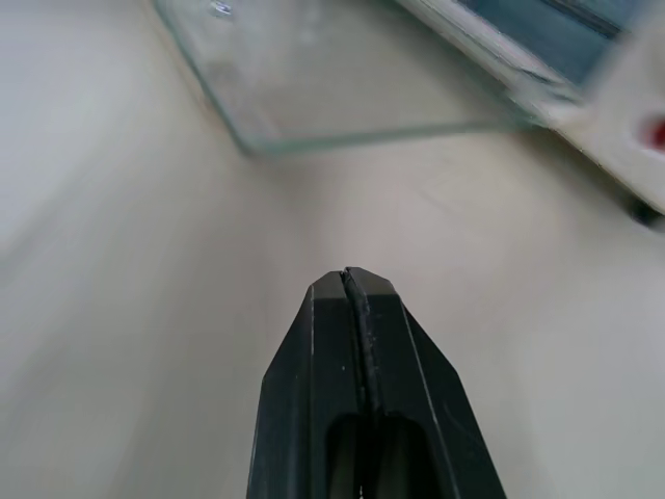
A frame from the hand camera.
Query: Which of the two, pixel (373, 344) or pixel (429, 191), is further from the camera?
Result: Pixel (429, 191).
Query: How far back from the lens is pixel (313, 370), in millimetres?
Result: Approximately 61 mm.
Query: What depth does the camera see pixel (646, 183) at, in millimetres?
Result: Approximately 173 mm.
